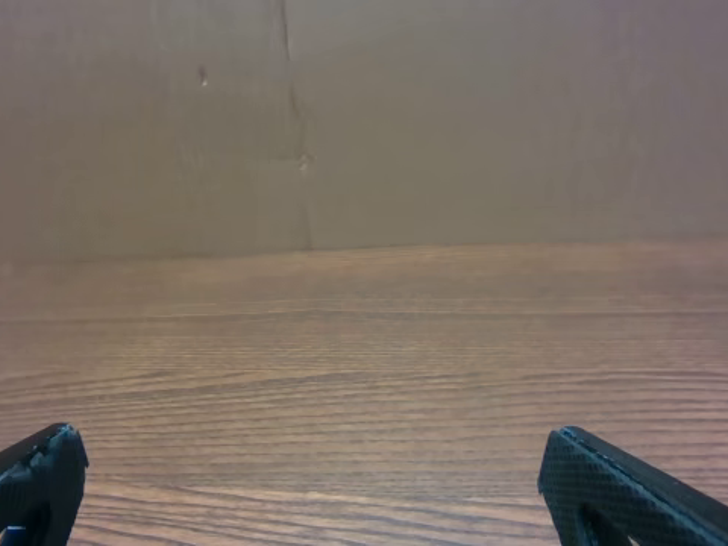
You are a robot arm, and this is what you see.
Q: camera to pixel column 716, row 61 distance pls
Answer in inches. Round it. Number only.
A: 21
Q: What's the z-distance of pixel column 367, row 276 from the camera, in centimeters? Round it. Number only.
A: 56
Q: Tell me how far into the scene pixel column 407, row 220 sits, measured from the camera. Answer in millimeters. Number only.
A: 617
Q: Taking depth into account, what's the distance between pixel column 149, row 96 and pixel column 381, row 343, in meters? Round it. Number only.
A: 0.40
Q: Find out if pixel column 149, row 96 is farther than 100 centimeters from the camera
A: no
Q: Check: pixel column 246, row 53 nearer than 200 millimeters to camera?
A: no
